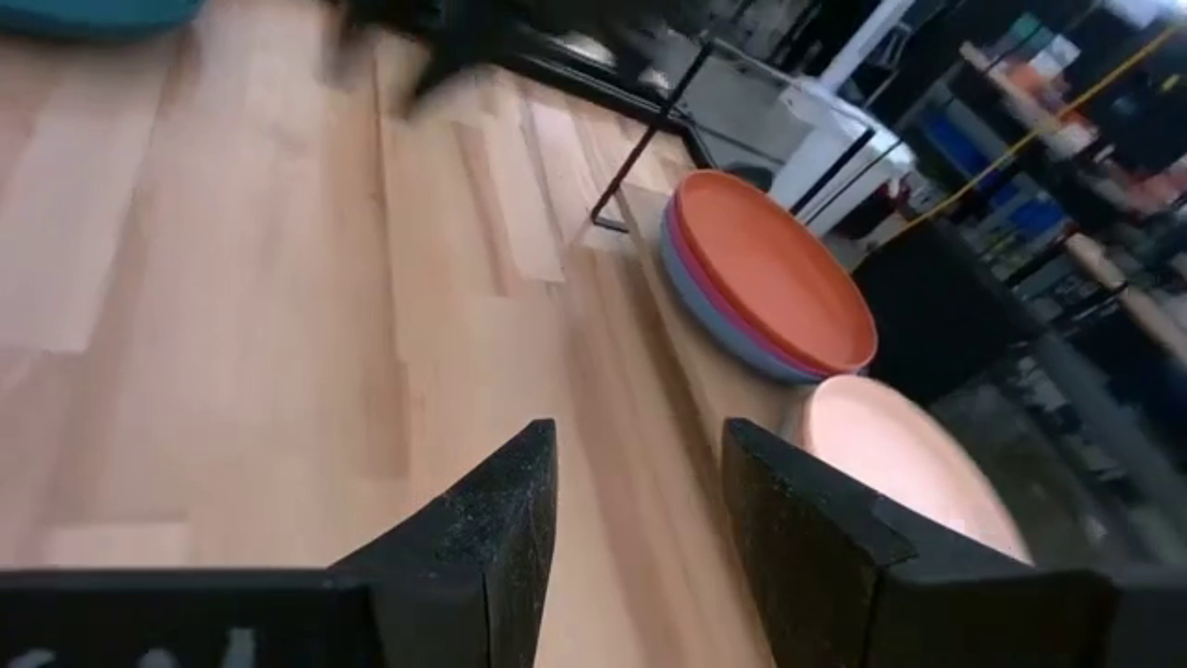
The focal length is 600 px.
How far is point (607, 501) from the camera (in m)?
0.35
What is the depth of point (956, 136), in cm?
359.3
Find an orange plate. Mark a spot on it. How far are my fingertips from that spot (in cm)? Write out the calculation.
Where the fingertips would meet: pixel (647, 439), depth ≈ 10.9 cm
Orange plate: pixel (781, 279), depth ≈ 49.9 cm
Forward = object depth − fingertip depth = 49.9 − 10.9 = 39.0 cm
Right of the fingertips ≈ 14.9 cm
Down from the fingertips ≈ -6.7 cm
Total distance = √(forward² + right² + down²) = √(39.0² + 14.9² + (-6.7)²) = 42.3 cm
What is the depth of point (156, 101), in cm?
36.4
